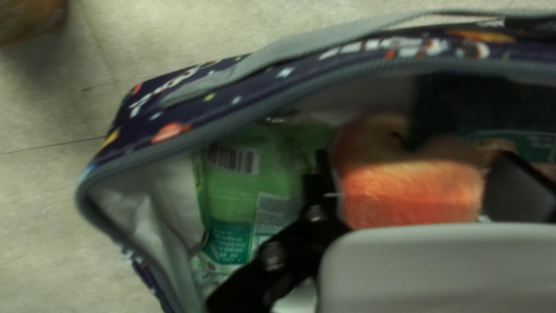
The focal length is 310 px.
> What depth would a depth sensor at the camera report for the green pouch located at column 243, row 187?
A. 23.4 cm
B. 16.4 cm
B. 16.4 cm
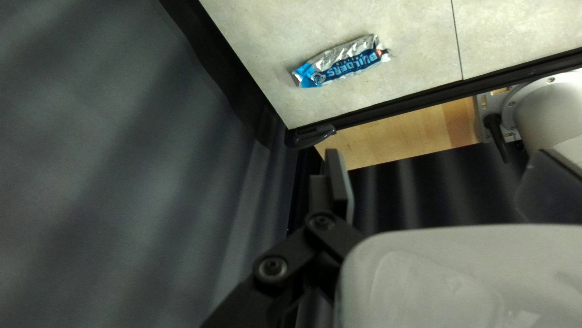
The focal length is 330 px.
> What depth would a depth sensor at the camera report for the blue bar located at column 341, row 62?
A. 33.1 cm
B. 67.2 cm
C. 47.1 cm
C. 47.1 cm
